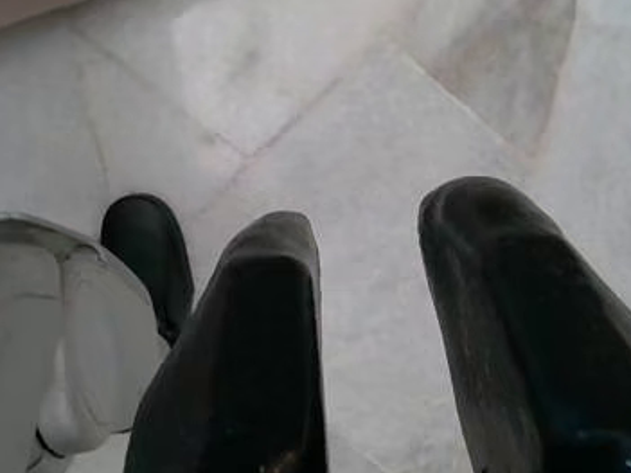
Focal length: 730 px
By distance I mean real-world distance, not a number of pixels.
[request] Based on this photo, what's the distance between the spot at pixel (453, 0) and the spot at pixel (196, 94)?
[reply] That's roughly 23.3 centimetres.
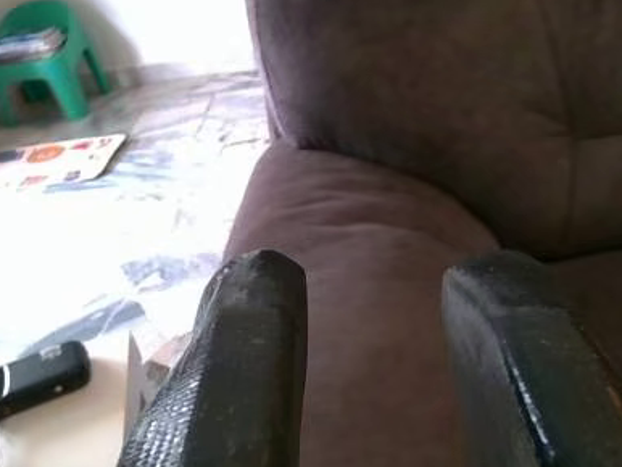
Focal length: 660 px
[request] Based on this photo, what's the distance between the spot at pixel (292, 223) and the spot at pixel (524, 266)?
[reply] That's roughly 50.3 centimetres.
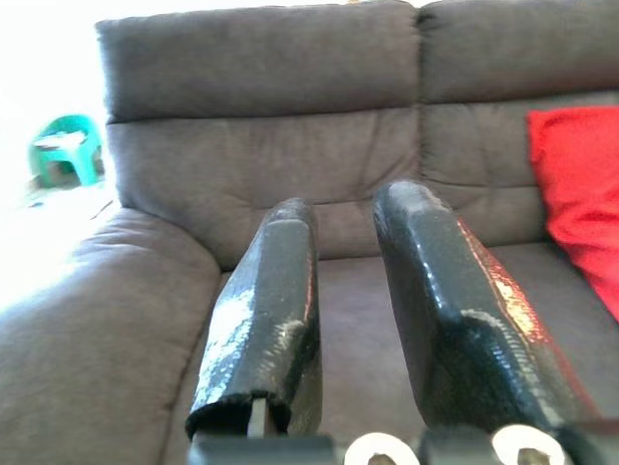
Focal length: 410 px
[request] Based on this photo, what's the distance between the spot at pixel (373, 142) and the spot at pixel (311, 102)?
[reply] That's roughly 15.5 centimetres.
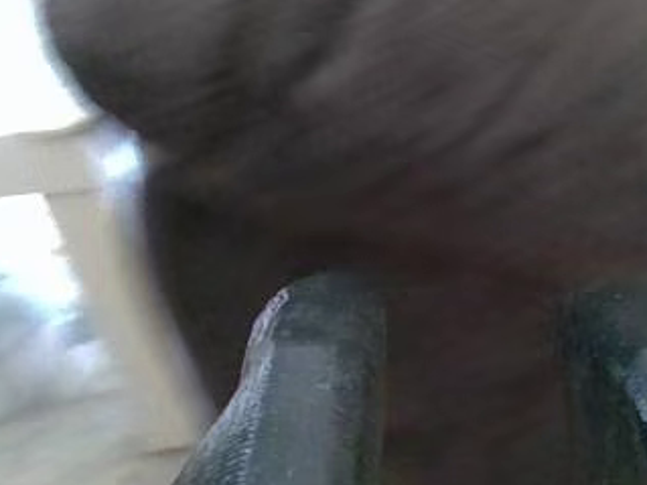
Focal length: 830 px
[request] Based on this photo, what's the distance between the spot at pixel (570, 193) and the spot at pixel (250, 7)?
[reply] That's roughly 7.5 centimetres.
